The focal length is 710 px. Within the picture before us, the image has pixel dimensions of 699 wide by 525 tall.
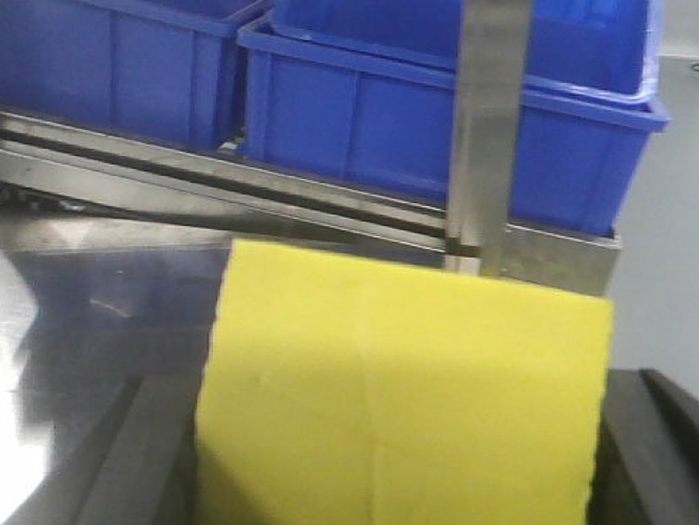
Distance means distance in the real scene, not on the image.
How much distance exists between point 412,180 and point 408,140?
48mm

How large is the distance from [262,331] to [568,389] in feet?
0.136

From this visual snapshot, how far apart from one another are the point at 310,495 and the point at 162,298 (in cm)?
59.4

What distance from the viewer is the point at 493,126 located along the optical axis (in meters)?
0.654

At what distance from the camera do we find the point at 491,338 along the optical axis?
0.308 feet

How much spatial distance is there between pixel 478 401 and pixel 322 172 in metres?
0.732

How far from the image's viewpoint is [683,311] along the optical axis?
192.0 cm

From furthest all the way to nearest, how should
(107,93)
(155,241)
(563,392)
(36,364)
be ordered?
1. (107,93)
2. (155,241)
3. (36,364)
4. (563,392)

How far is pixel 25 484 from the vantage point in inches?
18.78

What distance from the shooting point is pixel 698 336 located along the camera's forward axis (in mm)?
1812

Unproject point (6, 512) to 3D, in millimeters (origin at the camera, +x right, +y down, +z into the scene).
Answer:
(-211, 154, 458)

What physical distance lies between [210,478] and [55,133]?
82.5cm

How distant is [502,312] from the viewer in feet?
0.311

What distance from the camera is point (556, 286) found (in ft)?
2.528

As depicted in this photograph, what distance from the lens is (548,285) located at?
2.527 feet

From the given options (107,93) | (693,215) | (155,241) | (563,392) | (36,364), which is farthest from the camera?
(693,215)

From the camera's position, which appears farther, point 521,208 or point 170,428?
point 521,208

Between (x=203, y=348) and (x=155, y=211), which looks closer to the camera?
(x=203, y=348)

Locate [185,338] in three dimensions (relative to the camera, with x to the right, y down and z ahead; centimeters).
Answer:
(-13.9, 6.4, 61.2)

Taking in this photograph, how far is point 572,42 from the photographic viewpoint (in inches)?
36.91

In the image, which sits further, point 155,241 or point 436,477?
point 155,241

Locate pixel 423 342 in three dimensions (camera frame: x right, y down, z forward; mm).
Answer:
(10, 11, 94)
